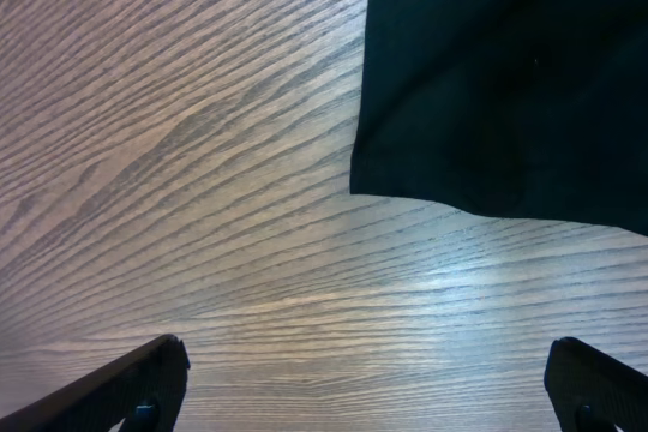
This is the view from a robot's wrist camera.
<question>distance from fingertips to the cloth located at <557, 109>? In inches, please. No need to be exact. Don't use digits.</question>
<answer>four inches</answer>
